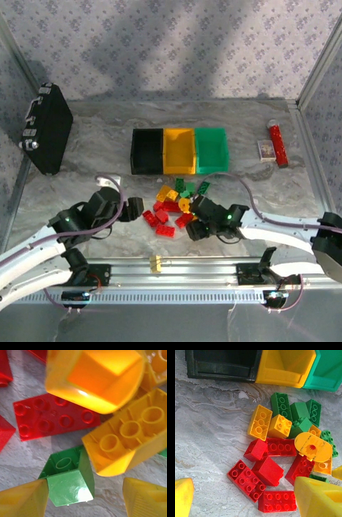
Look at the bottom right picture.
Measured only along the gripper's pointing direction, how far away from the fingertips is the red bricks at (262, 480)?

around 10.1 cm

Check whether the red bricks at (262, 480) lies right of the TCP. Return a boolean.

true

